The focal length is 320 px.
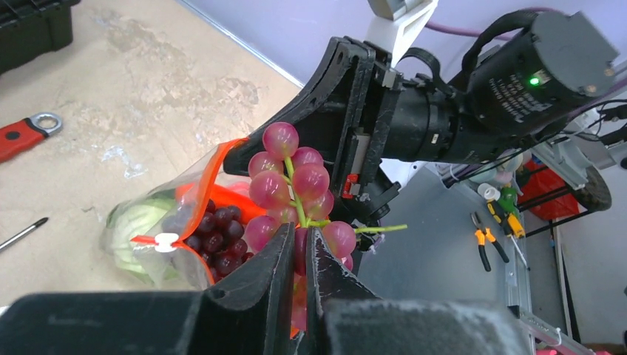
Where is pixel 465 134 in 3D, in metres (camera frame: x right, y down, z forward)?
(0.106, -0.031, 0.227)

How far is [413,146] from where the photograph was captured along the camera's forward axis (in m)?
0.23

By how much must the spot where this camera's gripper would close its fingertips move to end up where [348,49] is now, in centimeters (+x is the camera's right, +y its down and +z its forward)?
(2.6, -10.1, 4.2)

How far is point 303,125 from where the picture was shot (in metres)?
0.22

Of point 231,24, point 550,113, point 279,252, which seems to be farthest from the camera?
point 231,24

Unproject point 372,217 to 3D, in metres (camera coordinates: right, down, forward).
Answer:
(0.082, 0.059, 0.481)

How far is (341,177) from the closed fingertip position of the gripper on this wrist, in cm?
8.2

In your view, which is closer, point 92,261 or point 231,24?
point 92,261

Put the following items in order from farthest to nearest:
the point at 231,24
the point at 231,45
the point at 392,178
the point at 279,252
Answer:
the point at 231,24 → the point at 231,45 → the point at 392,178 → the point at 279,252

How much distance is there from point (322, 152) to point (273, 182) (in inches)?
3.17

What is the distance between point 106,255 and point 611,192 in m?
3.02

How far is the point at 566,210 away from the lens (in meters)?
2.44

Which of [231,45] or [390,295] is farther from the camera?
[231,45]

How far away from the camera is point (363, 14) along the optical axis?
0.60 metres

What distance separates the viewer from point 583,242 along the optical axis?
239.5 centimetres

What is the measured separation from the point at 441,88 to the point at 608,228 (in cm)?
286.9

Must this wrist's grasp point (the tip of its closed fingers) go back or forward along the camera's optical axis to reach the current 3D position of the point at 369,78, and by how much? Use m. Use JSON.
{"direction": "forward", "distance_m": 0.048}

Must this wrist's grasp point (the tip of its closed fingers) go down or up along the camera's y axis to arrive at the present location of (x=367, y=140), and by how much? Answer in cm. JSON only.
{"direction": "up", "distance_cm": 4.9}

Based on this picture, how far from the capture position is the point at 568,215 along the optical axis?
244.2 cm

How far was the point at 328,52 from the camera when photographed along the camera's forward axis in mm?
225

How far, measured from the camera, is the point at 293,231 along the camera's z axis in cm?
13.3

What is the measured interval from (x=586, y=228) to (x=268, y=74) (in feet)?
9.28

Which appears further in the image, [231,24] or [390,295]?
[231,24]

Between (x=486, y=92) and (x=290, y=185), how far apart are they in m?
0.14

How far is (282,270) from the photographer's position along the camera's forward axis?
0.09 m

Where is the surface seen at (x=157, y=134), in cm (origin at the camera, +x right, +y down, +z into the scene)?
(-24.9, -6.8, 49.3)

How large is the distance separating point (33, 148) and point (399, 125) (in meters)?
0.46
